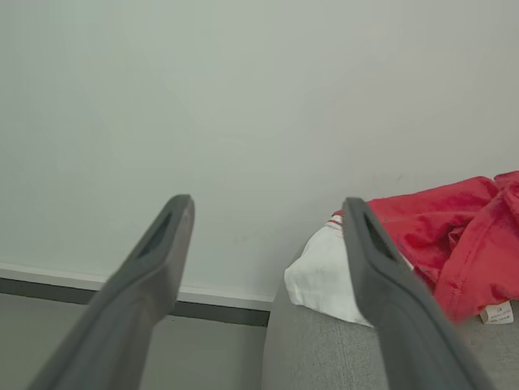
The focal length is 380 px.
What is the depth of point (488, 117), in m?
0.570
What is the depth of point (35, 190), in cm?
63.4
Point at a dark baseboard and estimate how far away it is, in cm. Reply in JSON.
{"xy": [244, 316], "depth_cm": 74.4}
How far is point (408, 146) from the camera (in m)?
0.593
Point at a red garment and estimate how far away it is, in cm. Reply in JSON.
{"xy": [515, 237], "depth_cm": 32.6}
